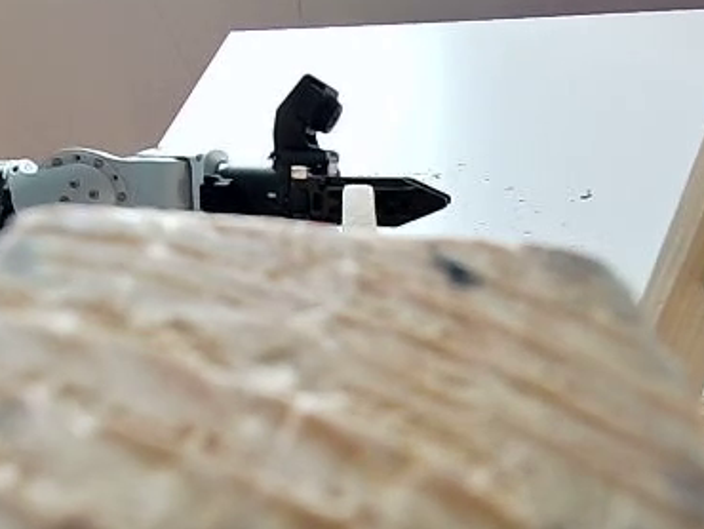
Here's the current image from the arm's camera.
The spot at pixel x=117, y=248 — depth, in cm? Along the camera's viewing axis, the spot at pixel x=117, y=248 is 6.6 centimeters out.
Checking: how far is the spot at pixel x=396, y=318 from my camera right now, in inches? In this image, the depth of the spot at pixel x=396, y=318 is roughly 2.4 inches.
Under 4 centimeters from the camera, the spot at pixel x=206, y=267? no
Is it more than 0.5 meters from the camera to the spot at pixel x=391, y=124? yes
